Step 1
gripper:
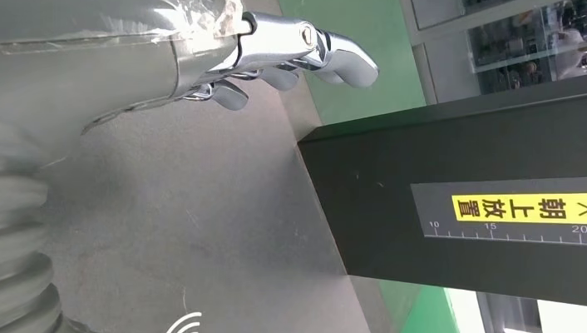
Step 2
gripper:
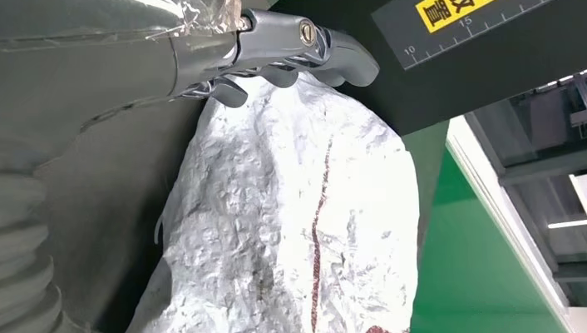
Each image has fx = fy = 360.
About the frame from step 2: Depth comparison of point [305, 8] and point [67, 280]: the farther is point [305, 8].
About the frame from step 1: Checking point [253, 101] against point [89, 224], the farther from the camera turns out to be point [253, 101].
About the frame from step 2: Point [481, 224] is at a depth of 33 in.
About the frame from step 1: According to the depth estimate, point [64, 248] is 6 in from the camera.
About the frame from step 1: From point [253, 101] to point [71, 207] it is 6 in.
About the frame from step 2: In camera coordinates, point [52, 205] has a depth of 6 in.
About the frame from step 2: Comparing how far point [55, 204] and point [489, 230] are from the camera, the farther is point [489, 230].
